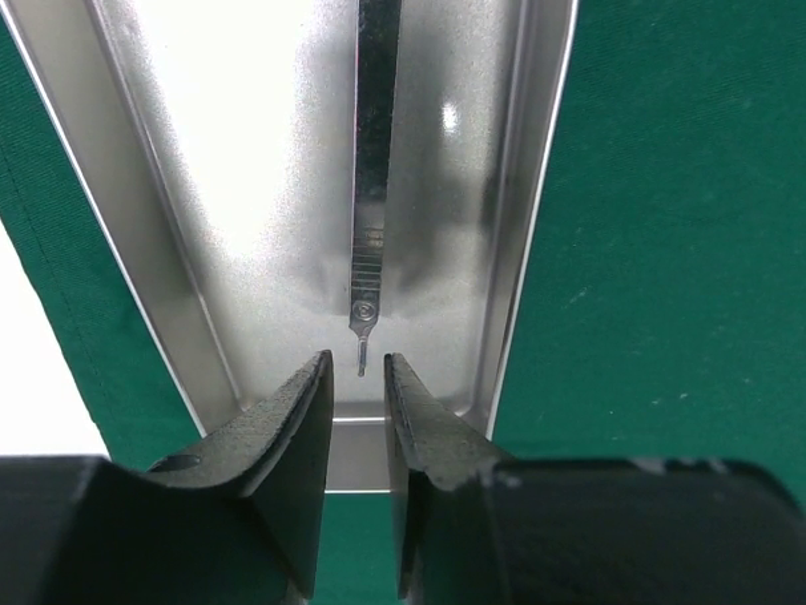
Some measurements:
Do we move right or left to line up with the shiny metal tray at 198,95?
left
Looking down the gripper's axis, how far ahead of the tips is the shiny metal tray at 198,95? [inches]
1.1
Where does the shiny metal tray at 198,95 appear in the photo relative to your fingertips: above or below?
above
